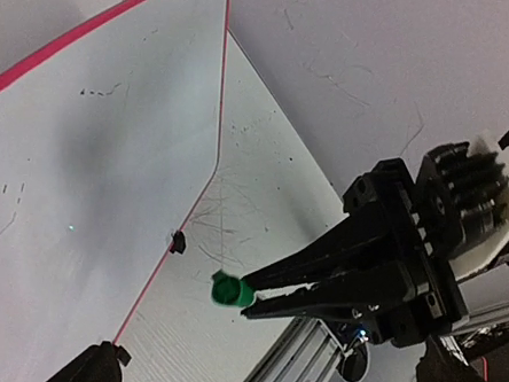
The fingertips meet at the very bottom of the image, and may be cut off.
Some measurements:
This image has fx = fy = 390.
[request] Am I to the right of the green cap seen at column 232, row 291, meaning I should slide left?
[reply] Yes.
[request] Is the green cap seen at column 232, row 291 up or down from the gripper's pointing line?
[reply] Down.
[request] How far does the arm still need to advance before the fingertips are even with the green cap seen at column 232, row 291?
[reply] Approximately 0.06 m.
